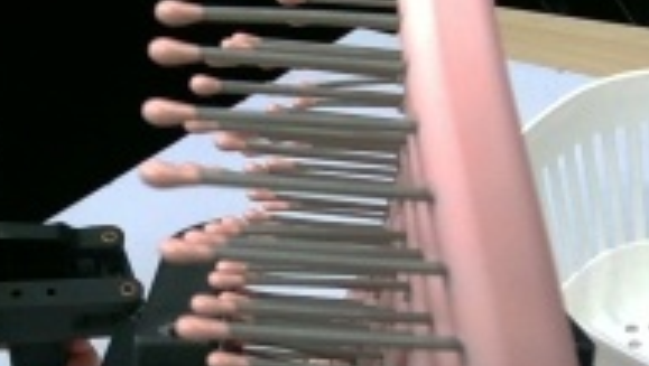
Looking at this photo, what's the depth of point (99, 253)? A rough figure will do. approx. 0.23 metres
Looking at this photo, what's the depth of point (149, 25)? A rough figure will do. approx. 1.06 metres
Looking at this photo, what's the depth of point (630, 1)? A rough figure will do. approx. 1.36 metres
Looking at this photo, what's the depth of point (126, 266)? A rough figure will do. approx. 0.23 metres
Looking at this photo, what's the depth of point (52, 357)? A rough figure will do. approx. 0.22 metres
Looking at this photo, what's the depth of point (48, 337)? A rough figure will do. approx. 0.21 metres
